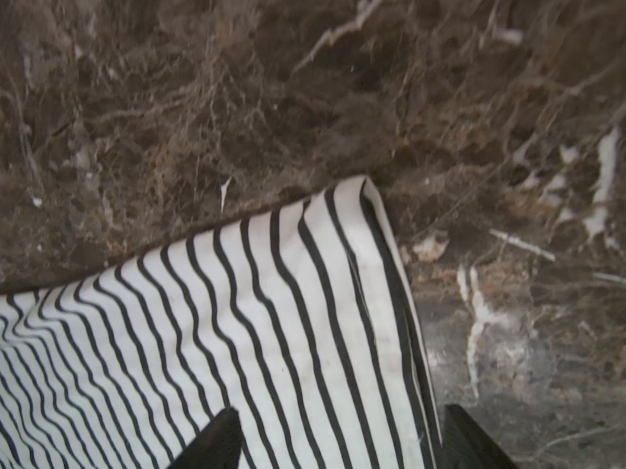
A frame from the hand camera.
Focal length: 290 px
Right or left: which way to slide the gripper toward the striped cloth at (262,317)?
Left, I think.
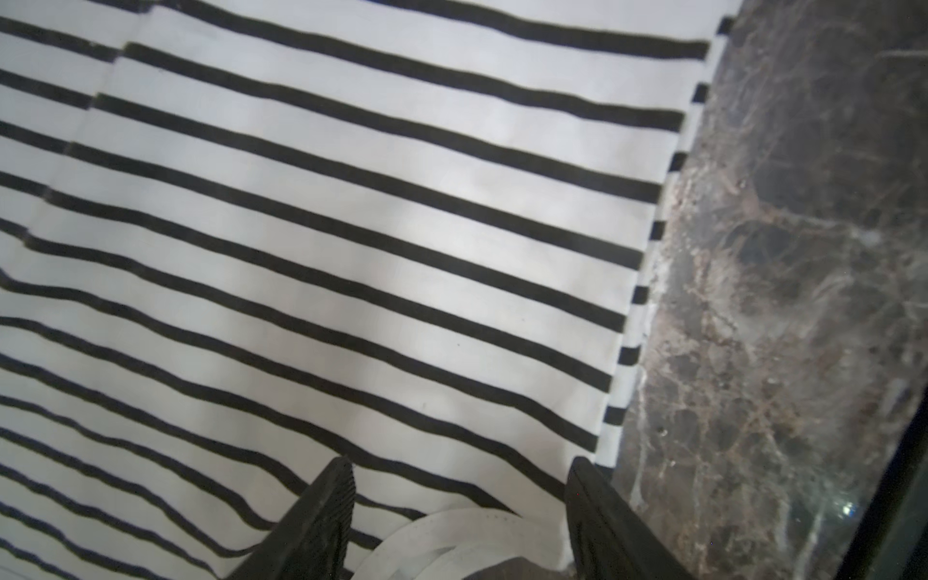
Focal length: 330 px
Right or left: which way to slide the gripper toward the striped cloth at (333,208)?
Left, I think.
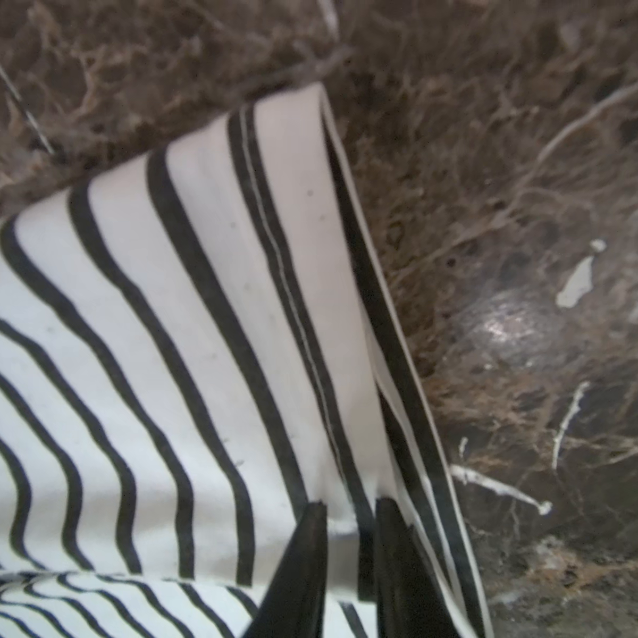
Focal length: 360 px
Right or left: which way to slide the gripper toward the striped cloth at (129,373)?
Left, I think.
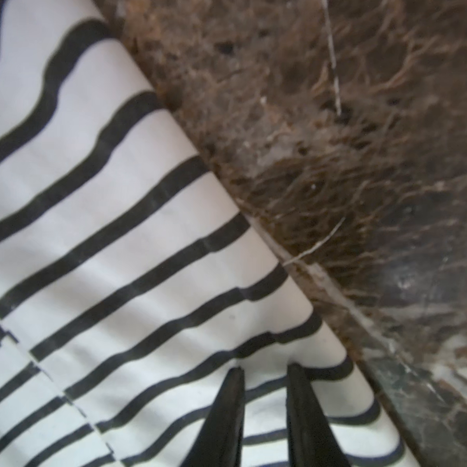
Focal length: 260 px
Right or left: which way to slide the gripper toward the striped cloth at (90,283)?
Left, I think.
